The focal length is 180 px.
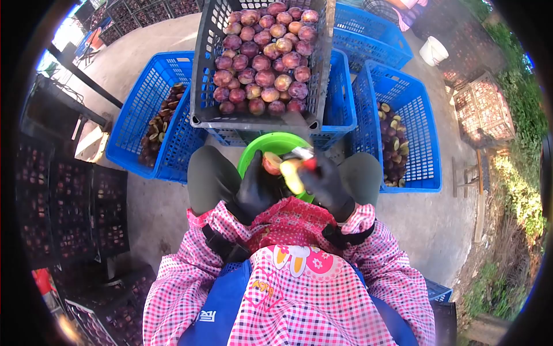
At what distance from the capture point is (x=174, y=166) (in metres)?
0.605

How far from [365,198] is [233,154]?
64.2cm

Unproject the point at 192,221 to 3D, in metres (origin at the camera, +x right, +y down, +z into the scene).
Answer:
(-0.242, 0.115, 0.408)

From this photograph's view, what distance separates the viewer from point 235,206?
34.5 cm

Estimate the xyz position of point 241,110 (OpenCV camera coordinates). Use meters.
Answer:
(-0.148, -0.230, 0.566)

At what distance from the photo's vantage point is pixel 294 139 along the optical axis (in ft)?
1.889

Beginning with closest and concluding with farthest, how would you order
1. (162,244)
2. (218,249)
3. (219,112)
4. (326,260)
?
(326,260), (218,249), (219,112), (162,244)

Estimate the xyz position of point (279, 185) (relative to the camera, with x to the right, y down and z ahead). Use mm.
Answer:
(-12, 16, 394)

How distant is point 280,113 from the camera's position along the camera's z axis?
553mm

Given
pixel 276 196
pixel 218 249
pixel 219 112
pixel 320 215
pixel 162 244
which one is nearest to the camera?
pixel 218 249

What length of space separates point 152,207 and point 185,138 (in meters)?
0.453

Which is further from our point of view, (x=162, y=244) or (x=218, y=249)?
(x=162, y=244)

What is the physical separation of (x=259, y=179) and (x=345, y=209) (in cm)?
18.0

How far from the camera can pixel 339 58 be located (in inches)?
22.62

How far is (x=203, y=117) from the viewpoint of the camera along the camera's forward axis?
1.409 feet

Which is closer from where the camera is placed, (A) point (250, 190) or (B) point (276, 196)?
(A) point (250, 190)

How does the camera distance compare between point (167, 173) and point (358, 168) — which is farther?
point (167, 173)

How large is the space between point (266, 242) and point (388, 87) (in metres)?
0.884

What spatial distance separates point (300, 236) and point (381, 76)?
2.539ft

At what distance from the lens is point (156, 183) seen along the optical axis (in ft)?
2.496

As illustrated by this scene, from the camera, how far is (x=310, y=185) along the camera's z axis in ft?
0.906

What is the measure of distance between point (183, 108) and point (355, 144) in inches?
28.04

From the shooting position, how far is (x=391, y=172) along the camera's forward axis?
764mm
